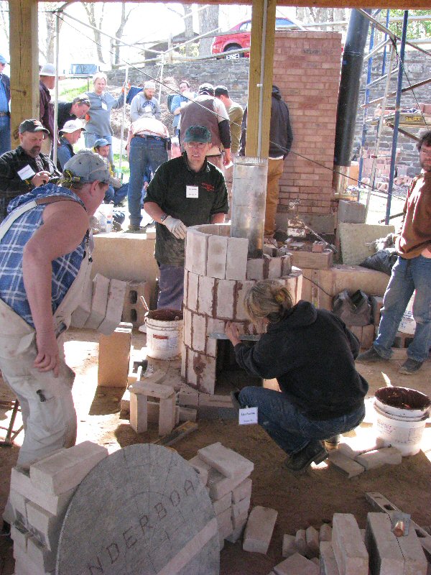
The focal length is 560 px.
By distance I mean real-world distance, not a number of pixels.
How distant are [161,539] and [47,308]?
3.67ft

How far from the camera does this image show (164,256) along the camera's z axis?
5.28 metres

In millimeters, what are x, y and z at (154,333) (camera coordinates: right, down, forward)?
(-536, 409, 4973)

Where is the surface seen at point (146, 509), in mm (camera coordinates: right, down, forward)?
(-282, 911, 2316)

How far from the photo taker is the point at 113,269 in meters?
6.99

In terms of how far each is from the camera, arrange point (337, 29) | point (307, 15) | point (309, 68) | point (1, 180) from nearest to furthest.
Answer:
point (1, 180) < point (309, 68) < point (337, 29) < point (307, 15)

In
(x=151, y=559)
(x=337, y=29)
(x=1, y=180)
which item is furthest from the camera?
(x=337, y=29)

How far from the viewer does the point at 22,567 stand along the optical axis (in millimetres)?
2434

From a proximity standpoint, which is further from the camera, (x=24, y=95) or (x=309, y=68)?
(x=309, y=68)

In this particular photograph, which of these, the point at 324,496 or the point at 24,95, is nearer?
the point at 324,496

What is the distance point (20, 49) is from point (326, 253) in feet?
12.4

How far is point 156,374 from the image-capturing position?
456 cm

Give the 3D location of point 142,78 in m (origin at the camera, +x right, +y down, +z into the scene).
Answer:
(-2.61, -7.47, 20.16)

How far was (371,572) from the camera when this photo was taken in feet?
8.26

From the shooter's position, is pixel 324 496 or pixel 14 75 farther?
pixel 14 75

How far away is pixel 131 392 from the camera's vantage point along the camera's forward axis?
4078mm

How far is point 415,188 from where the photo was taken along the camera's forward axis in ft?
17.4

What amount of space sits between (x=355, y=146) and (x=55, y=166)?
13841 mm

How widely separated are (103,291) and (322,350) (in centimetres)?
137

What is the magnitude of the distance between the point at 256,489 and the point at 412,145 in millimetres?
15429

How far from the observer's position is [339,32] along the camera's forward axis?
7539 mm

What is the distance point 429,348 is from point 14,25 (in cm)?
504

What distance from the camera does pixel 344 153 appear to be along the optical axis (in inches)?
327
